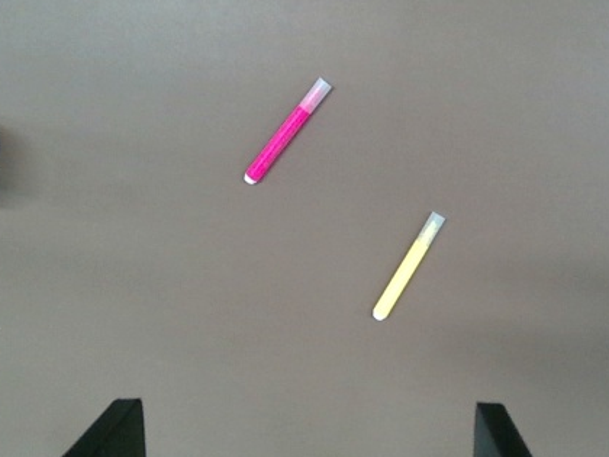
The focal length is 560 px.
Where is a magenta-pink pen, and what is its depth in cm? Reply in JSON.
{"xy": [318, 92], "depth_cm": 57.4}
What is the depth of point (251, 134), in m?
0.590
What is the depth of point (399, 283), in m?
0.606
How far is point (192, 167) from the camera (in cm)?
60.2
